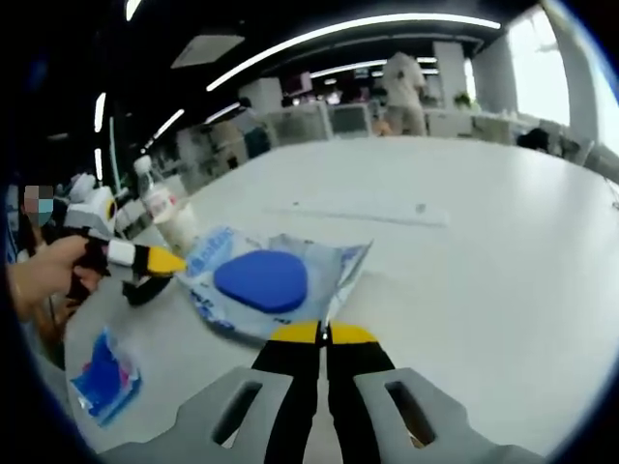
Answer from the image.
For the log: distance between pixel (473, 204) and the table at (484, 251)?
0.11 m.
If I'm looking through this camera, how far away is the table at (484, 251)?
0.16 m.
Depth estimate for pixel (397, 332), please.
0.13 m.
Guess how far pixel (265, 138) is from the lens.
3.21 m.
